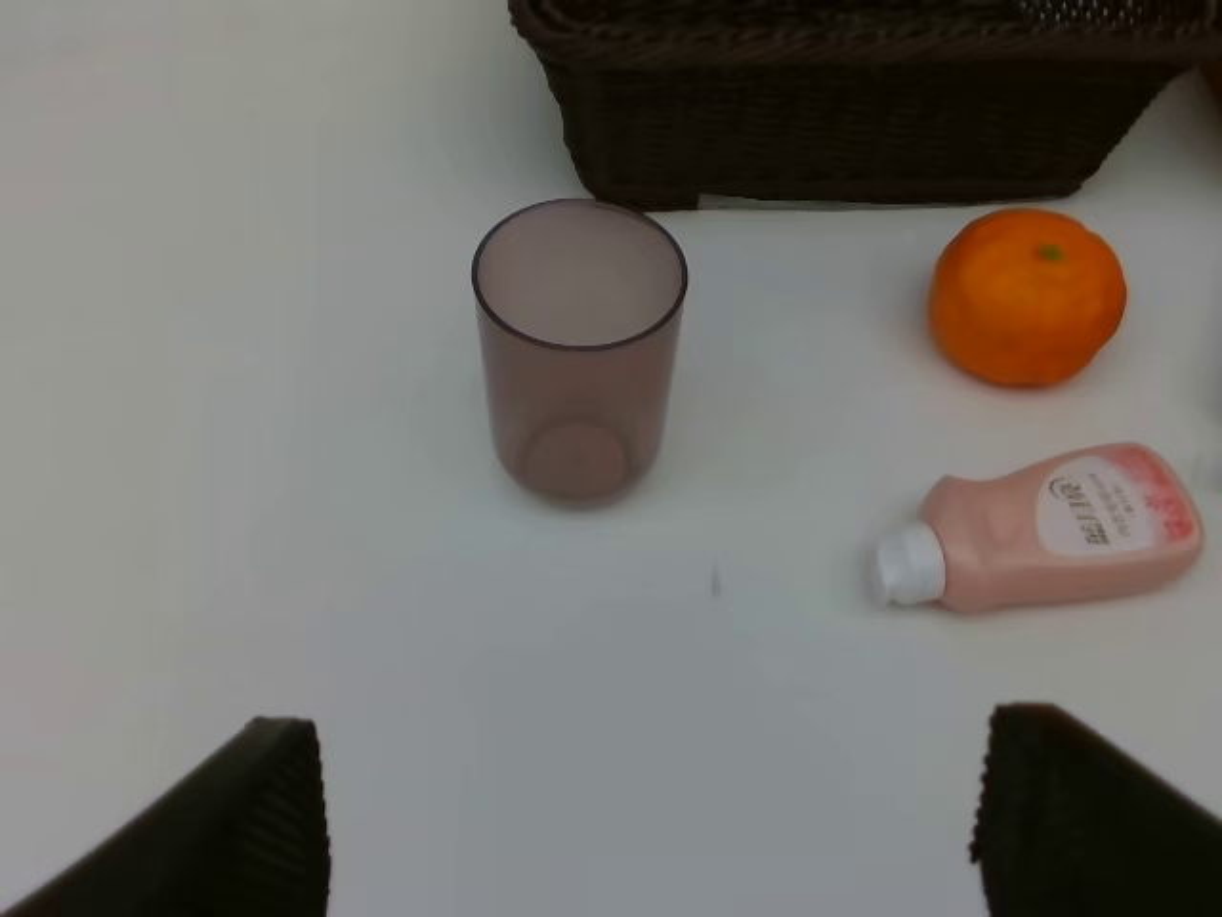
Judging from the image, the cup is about 109 mm long.
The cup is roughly 66 mm across.
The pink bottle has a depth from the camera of 403 mm.
